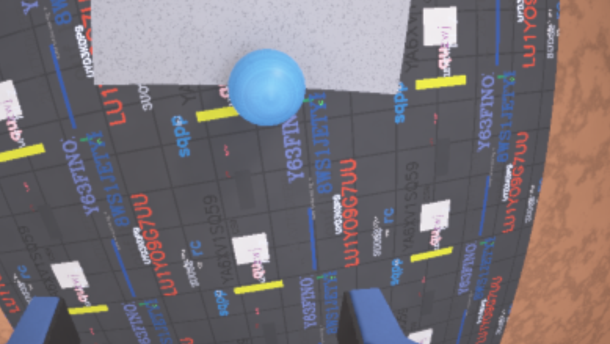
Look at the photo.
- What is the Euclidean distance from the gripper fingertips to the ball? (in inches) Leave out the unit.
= 10
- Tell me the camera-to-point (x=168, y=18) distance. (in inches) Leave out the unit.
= 15
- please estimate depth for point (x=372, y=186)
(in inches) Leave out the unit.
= 19
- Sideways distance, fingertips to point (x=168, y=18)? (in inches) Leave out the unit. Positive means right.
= -2
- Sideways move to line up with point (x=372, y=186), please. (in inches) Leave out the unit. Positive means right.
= 6
